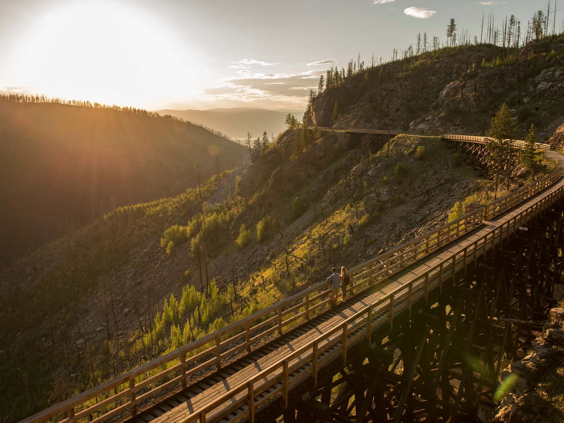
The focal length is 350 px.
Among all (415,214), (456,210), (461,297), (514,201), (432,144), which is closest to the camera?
(461,297)

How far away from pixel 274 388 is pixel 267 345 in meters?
2.74

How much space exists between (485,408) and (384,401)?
10000 millimetres

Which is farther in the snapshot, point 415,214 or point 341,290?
point 415,214

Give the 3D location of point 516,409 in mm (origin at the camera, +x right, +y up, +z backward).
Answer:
(10077, -8516, -14883)

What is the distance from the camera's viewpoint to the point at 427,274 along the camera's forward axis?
12.6m

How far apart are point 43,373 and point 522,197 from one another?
2817 inches

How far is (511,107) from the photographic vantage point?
69.6 m

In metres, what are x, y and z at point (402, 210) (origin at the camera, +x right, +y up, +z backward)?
(14.89, 0.12, -42.84)

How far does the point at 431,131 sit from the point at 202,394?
75.3 m

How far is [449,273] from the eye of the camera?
1464 centimetres

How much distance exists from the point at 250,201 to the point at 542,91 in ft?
211

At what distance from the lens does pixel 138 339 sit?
5356 cm

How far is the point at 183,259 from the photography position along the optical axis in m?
74.5

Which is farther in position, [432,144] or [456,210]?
[432,144]

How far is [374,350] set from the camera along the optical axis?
10328 millimetres

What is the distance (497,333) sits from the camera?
19328mm

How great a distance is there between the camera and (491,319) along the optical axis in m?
16.0

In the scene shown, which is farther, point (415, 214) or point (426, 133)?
point (426, 133)

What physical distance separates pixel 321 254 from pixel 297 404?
3589 centimetres

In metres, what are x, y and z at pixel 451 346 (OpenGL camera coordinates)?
(7.73, -6.15, -15.73)

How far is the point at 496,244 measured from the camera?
17328 millimetres

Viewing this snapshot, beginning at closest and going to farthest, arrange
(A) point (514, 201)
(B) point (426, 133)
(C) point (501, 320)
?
(C) point (501, 320) < (A) point (514, 201) < (B) point (426, 133)
